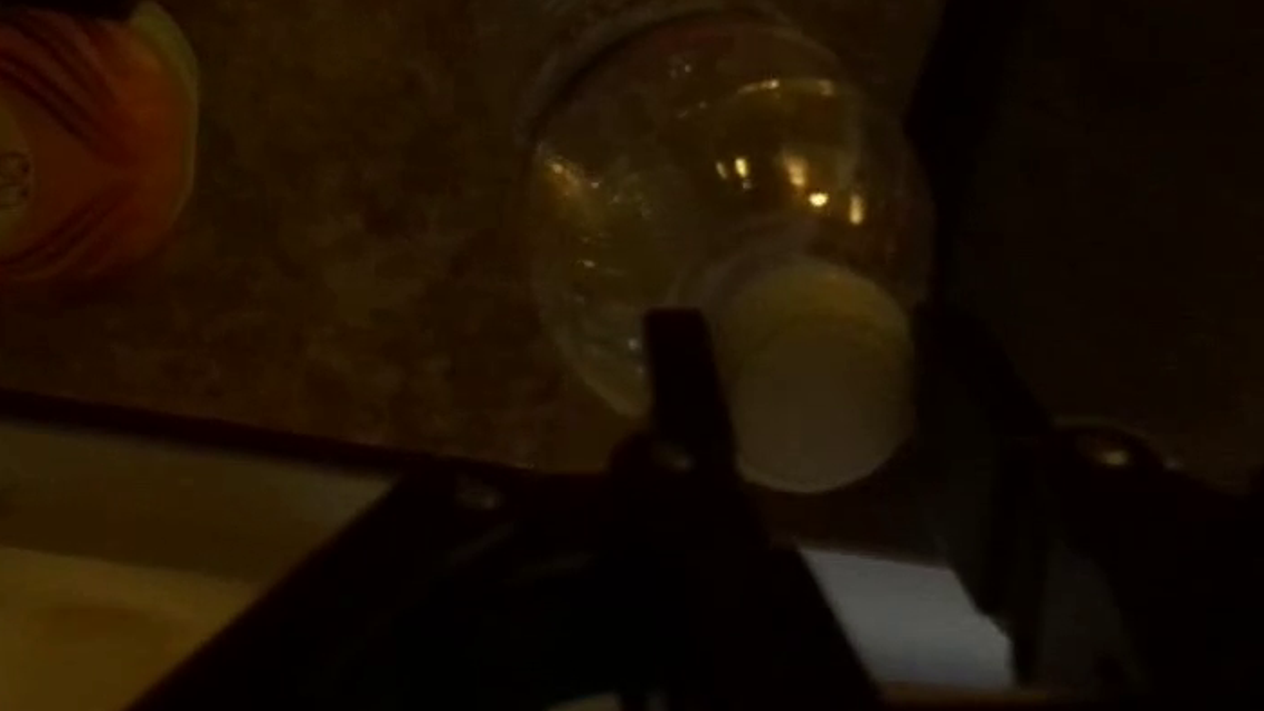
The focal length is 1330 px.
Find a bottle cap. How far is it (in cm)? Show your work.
Pixel: (814, 350)
Edge pixels: (795, 261), (845, 485)
Size in pixels = √((845 - 795)² + (485 - 261)²) = 230 px
Real size ≈ 2.9 cm
Distance from the camera = focal length × real size / size in pixels = 1330 × 2.9 / 230 = 16.8 cm
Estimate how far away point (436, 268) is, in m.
0.45
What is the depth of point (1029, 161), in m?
0.41
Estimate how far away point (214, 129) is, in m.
0.42
